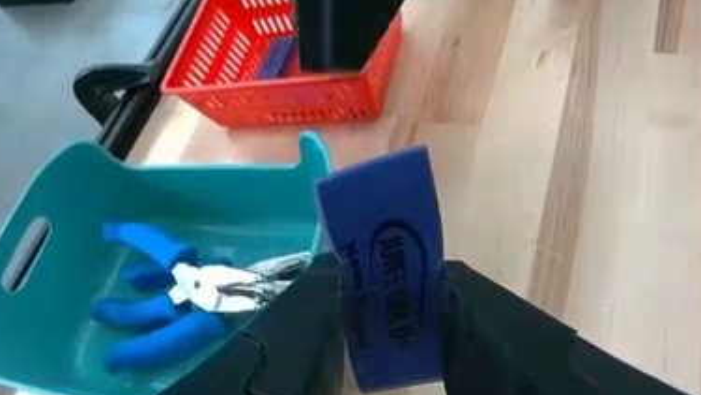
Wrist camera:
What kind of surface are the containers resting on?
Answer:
A light wooden tabletop
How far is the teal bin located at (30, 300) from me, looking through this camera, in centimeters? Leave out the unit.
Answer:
34.7
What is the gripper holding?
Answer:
A blue block with dark printing on it
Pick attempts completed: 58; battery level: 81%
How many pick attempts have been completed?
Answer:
58 pick attempts
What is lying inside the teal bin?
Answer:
Pliers with blue handles are lying inside the teal bin.
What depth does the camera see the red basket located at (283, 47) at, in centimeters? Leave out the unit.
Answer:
45.4
